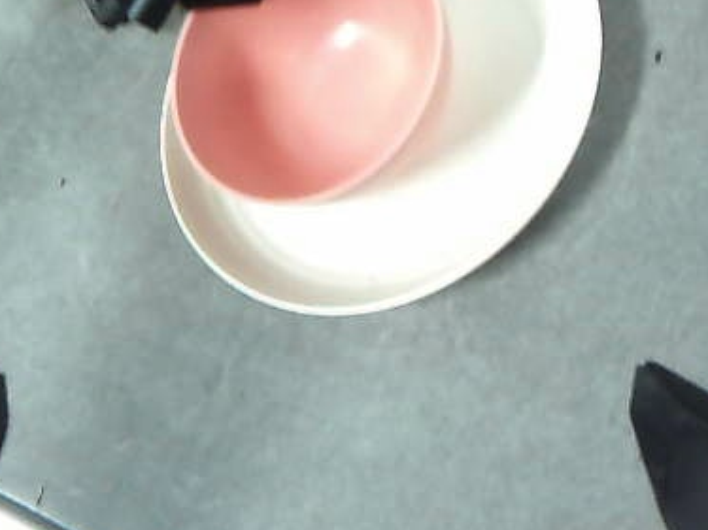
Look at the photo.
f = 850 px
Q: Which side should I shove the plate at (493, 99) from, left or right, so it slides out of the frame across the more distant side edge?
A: right
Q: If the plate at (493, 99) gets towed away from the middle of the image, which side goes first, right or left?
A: right
